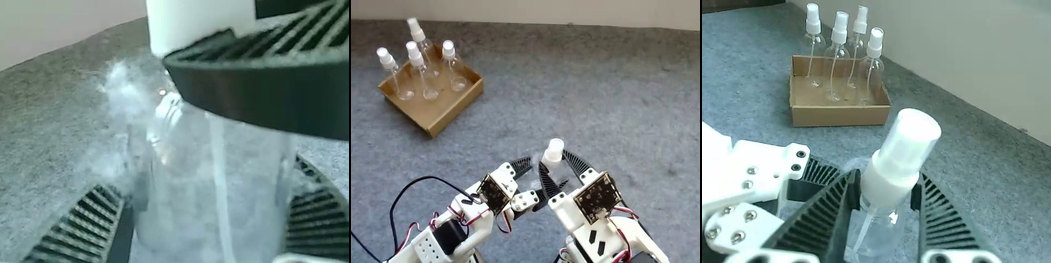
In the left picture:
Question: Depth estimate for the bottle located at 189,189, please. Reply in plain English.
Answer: Approximately 0.102 m.

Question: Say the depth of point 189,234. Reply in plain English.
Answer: The camera is 0.109 m from point 189,234.

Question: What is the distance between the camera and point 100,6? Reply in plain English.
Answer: The depth is 0.558 m.

